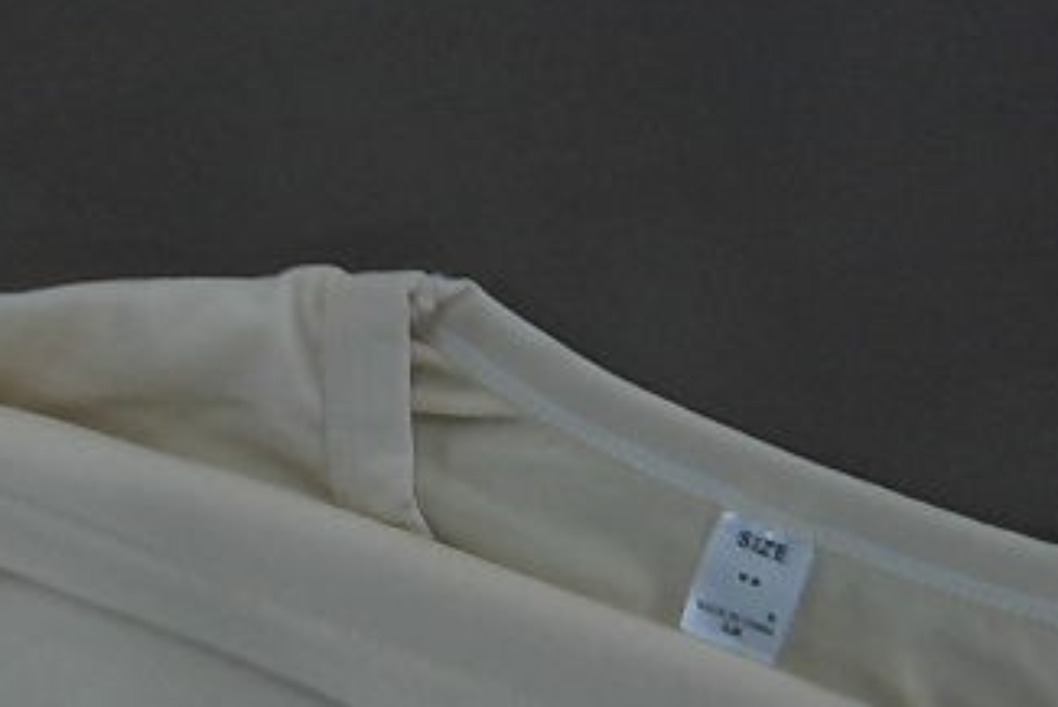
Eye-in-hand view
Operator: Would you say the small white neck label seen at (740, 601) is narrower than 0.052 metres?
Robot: Yes.
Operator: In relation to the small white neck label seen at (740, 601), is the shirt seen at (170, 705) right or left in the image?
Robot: Left.
